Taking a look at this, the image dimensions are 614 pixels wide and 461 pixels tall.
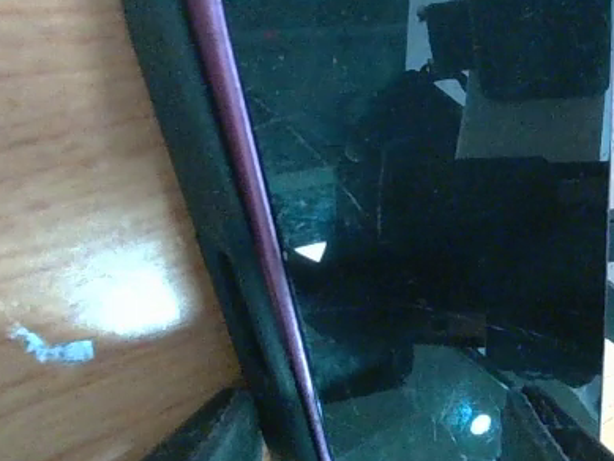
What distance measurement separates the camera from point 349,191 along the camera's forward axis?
0.270ft

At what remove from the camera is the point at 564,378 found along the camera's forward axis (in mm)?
119

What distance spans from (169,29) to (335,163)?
2.6 cm

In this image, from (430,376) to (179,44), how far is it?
0.212 ft

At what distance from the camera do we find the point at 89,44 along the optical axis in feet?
0.238

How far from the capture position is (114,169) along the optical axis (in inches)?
3.07

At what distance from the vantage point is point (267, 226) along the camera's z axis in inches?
3.04

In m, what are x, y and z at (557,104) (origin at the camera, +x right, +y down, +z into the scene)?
(0.041, -0.021, 0.097)

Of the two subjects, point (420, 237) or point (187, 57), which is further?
point (420, 237)

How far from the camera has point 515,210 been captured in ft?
0.326

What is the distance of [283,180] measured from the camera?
0.076 metres

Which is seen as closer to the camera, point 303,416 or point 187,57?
point 187,57

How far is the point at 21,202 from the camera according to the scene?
0.238 ft

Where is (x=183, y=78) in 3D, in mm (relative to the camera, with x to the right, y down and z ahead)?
(-14, -17, 70)

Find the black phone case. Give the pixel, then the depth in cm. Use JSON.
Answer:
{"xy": [164, 56], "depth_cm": 7.0}

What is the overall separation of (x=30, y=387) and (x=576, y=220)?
0.293 feet

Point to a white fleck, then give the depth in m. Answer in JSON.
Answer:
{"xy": [41, 348], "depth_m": 0.078}

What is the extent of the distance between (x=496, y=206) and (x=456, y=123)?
0.67 inches
